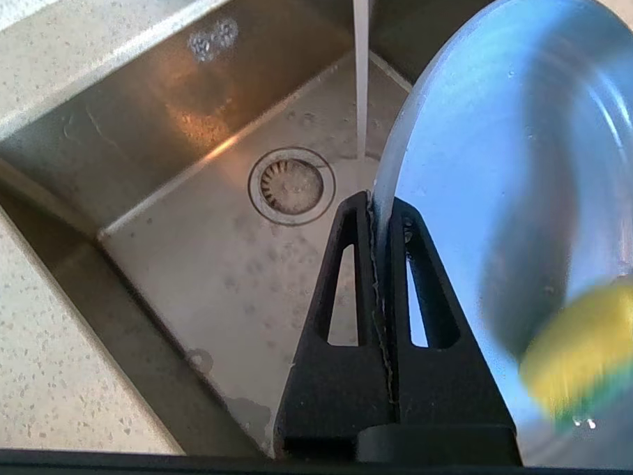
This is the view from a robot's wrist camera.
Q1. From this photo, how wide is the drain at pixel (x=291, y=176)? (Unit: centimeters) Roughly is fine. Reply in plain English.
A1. In reality, the drain at pixel (x=291, y=176) is 12cm wide.

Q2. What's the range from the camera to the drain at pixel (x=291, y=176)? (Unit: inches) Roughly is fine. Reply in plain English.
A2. The depth of the drain at pixel (x=291, y=176) is 25in.

